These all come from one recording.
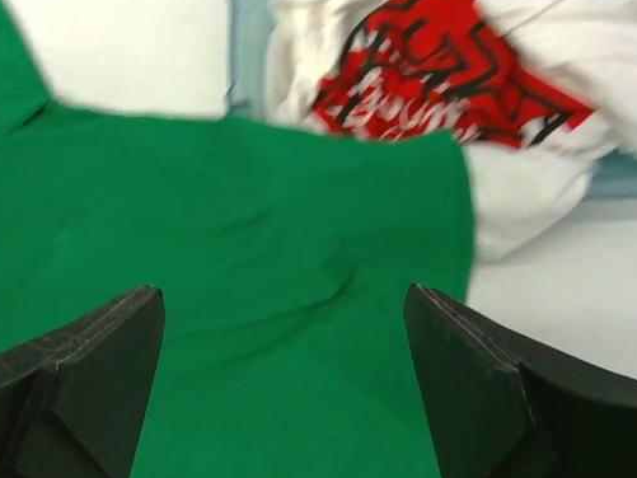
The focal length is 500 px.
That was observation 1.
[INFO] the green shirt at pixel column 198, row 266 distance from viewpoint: 42.0 cm
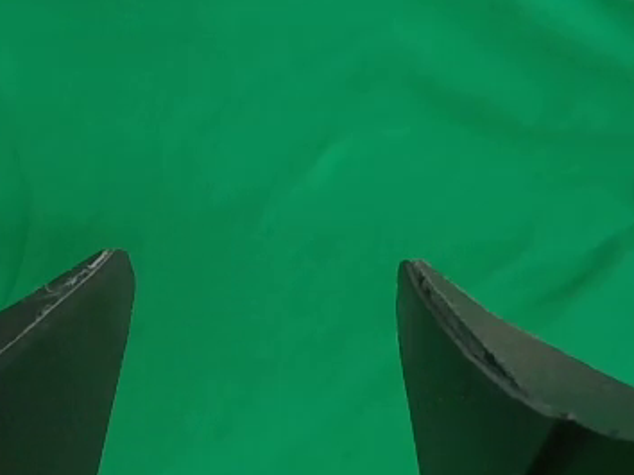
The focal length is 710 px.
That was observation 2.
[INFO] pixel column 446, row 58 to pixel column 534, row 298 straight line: 17.1 cm
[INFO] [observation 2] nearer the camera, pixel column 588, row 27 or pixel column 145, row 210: pixel column 145, row 210
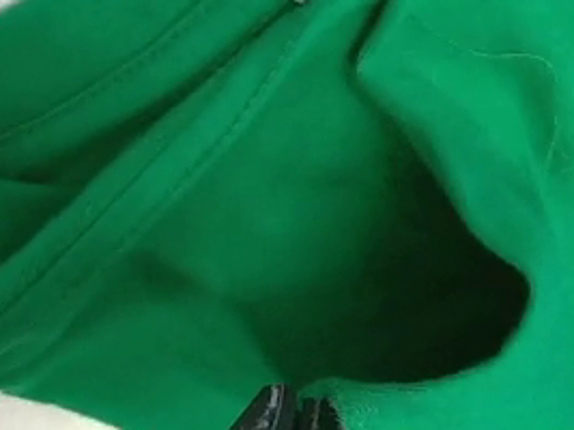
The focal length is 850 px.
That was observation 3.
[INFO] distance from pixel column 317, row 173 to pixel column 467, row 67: 3.7 cm
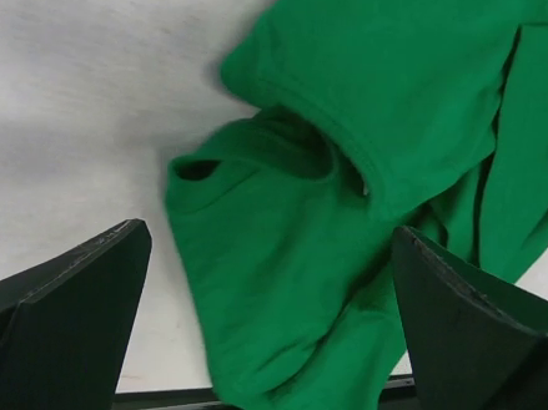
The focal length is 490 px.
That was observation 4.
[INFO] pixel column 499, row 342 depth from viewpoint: 7.4 cm
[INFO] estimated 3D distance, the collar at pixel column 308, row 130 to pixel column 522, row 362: 16.3 cm
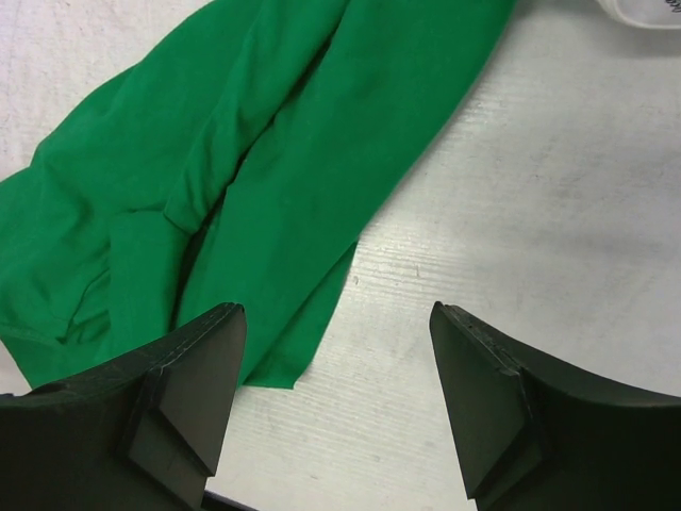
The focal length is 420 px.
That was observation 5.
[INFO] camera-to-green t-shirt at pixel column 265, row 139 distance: 24.2 cm
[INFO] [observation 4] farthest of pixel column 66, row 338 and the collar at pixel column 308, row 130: the collar at pixel column 308, row 130
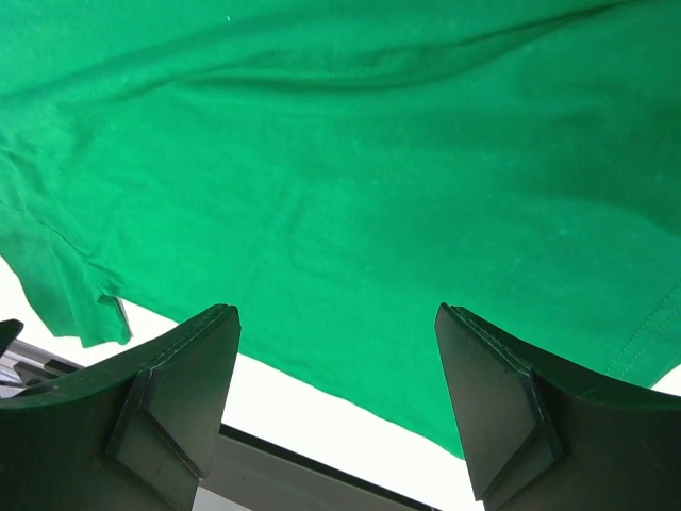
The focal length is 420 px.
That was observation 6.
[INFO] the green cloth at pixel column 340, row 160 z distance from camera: 21.6 cm
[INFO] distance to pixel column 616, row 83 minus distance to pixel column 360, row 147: -5.6 cm
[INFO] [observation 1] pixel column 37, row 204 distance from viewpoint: 45.1 cm
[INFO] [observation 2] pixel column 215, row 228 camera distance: 34.7 cm
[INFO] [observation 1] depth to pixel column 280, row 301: 40.3 cm
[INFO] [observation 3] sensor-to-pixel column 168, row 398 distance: 18.1 cm
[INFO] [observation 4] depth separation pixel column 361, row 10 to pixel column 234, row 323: 5.8 cm
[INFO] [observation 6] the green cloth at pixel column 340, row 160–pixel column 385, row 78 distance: 4.7 cm
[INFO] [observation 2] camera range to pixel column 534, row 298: 47.2 cm
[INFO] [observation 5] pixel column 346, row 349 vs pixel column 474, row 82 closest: pixel column 474, row 82
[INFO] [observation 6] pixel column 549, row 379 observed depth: 7.8 cm
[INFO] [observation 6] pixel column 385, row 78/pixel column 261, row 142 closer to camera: pixel column 385, row 78
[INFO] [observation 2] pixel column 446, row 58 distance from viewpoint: 40.8 cm
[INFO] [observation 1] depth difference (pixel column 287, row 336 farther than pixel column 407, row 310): 25.6 cm
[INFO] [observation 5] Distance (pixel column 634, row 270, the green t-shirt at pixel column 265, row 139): 20.9 cm
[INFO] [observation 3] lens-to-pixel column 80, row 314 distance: 15.9 cm
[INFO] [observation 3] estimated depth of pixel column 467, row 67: 17.2 cm
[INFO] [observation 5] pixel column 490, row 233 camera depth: 22.9 cm
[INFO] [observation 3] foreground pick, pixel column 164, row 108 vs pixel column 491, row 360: pixel column 164, row 108
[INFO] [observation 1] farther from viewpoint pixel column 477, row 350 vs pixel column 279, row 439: pixel column 279, row 439
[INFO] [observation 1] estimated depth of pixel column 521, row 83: 37.1 cm
